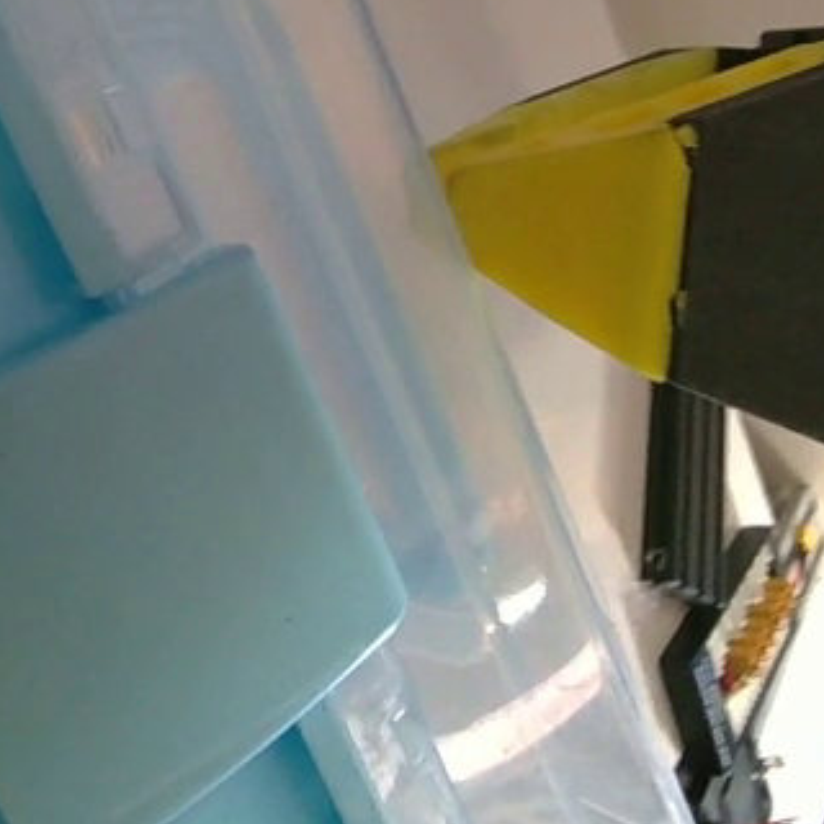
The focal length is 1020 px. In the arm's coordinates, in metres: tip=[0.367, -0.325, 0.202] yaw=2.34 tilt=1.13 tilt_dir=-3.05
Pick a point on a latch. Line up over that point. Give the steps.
Latch: pixel (119, 552)
Spot straight below the gripper: (310, 641)
Error right in the picture ≈ -0.018 m
Error up in the picture ≈ 0.009 m
Picture right, in the arm's axes = (cos(yaw), sin(yaw)) = (cos(2.34), sin(2.34)) = (-0.696, 0.718)
Picture up, in the arm's axes = (-sin(yaw), cos(yaw)) = (-0.718, -0.696)
Move = error right × picture right + error up × picture up = -0.018 × (-0.696, 0.718) + 0.009 × (-0.718, -0.696) = (0.006, -0.019) m
Target = tip + move = (0.367, -0.325) + (0.006, -0.019) = (0.373, -0.344) m
Length of the move = √(0.006² + (-0.019)²) = 0.01992 m
Lined up already (within 0.02 m)? 0.01992 < 0.02, so yes
